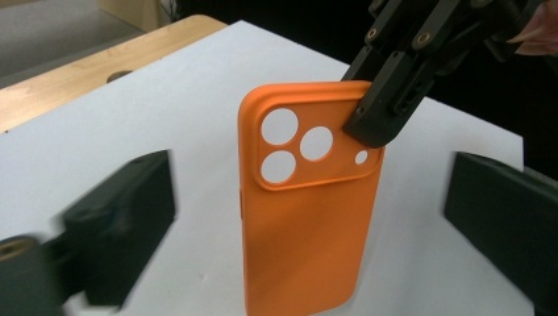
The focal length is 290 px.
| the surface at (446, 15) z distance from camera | 10.6 centimetres |
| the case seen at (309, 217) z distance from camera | 14.8 centimetres |
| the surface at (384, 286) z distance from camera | 23.7 centimetres |
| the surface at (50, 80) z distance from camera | 37.5 centimetres |
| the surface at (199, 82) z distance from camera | 38.5 centimetres |
